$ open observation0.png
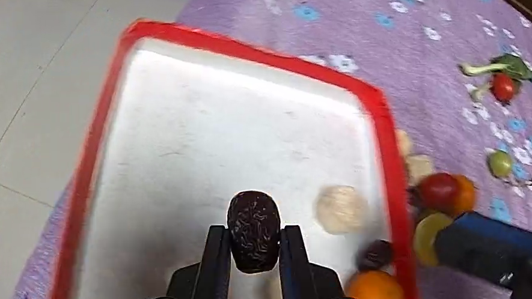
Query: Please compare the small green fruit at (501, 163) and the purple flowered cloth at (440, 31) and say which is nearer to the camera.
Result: Between the purple flowered cloth at (440, 31) and the small green fruit at (501, 163), the nearer to the camera turns out to be the small green fruit.
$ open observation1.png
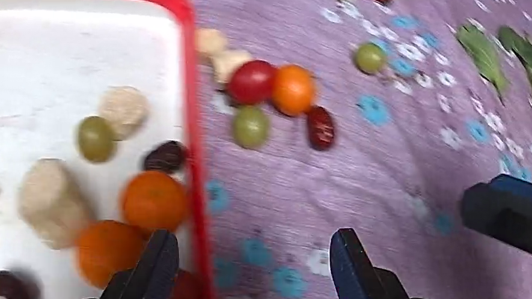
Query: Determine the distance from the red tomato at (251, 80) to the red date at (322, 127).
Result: Going straight from the red tomato at (251, 80) to the red date at (322, 127) covers 59 mm.
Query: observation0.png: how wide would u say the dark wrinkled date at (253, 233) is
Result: To grasp the dark wrinkled date at (253, 233), the gripper must open about 16 mm.
